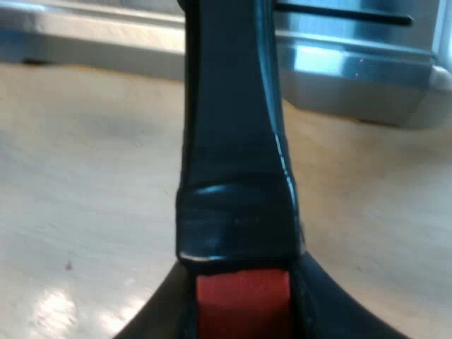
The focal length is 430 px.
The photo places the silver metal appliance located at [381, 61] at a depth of 19.9 centimetres.
